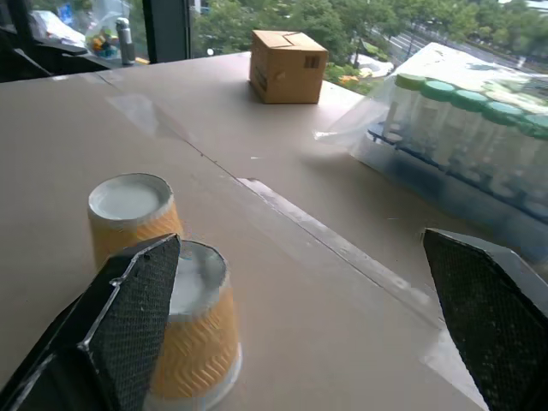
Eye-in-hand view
Which one is deeper in the image, the spot at pixel 241,250 or the spot at pixel 344,159?
spot at pixel 344,159
If I drew a straight line from the spot at pixel 241,250 to the spot at pixel 217,138, how long would it be, in mm?
210
which is deeper the spot at pixel 95,243 or the spot at pixel 217,138
spot at pixel 217,138
Checking: how far is the spot at pixel 382,312 from my camera right now, in mm?
267
I'm checking: the spot at pixel 111,351 further than 100 millimeters from the camera? (yes/no)
no
What's the z-distance of the spot at pixel 110,319 from the camera, in mm?
61
